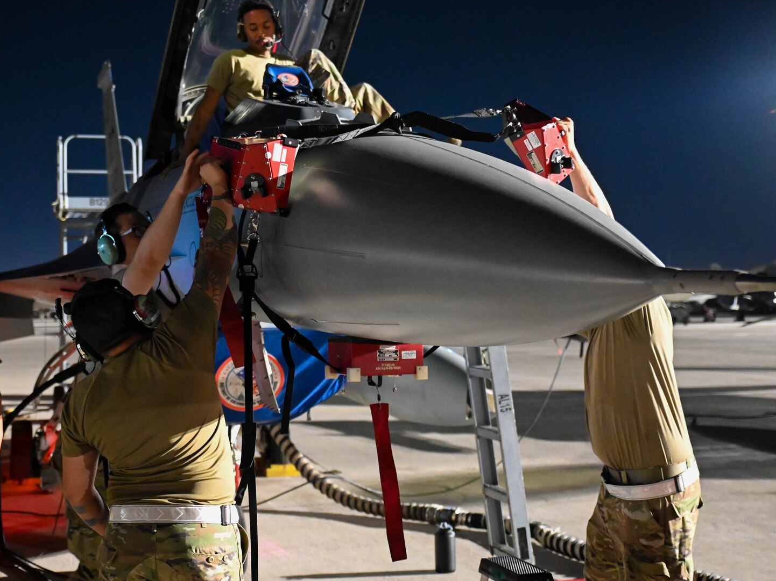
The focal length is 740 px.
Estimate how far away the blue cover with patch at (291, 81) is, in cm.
258.8
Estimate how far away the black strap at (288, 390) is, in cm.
227.5
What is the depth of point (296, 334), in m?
2.225
